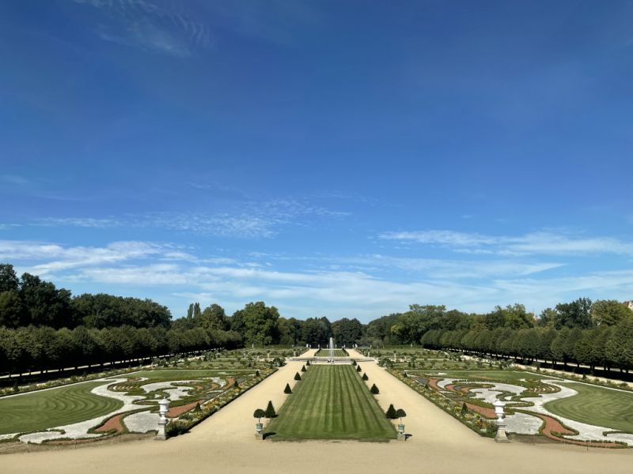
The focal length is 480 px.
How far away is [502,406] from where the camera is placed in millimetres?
25688

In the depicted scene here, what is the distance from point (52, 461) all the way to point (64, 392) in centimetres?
2676

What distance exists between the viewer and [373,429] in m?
28.1

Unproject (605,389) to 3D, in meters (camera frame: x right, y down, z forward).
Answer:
(28.59, 15.14, 47.06)

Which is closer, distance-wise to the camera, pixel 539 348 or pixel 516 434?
pixel 516 434

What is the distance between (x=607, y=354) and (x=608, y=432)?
31.1m

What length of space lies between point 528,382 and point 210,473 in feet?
142

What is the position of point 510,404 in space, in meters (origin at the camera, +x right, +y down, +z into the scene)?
(15.34, 13.28, 37.59)

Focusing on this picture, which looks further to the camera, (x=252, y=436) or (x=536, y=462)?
(x=252, y=436)

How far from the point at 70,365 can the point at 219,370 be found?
19.4m

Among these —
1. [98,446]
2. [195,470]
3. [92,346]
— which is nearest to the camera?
[195,470]

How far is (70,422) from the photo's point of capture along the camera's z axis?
99.7 feet

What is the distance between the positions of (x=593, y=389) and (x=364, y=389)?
23.1 metres

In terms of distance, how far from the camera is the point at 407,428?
28547 mm

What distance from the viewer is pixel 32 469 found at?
2008 centimetres

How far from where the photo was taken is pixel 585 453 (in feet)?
76.0

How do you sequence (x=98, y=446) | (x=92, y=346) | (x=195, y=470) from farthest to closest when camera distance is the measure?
1. (x=92, y=346)
2. (x=98, y=446)
3. (x=195, y=470)

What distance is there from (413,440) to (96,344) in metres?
53.6

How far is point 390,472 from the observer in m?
19.5

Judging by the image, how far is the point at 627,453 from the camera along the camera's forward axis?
909 inches

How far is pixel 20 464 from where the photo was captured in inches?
819

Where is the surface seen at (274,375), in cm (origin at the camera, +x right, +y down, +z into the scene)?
(-525, 1756, 6019)
